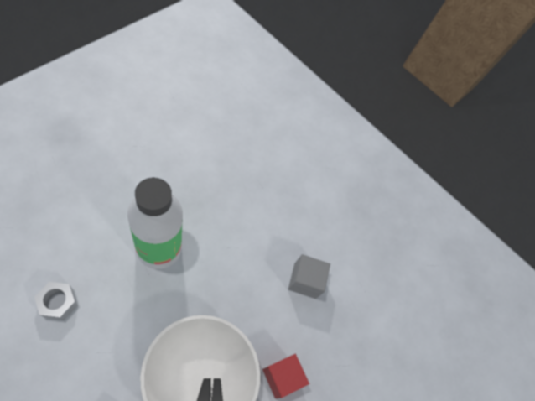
Operator: Estimate the distance from the fingertips to the cube at (285, 377). Use inches. Digits only.
Robot: 9.8
Operator: Would the hand remain short of the bowl at (195, 361) following a 4 in forward move along its axis? Return a boolean.
Robot: True
Operator: How far ahead of your fingertips is the block at (309, 277), counting only the way the gripper faces? Use inches. Digits only.
Robot: 9.7
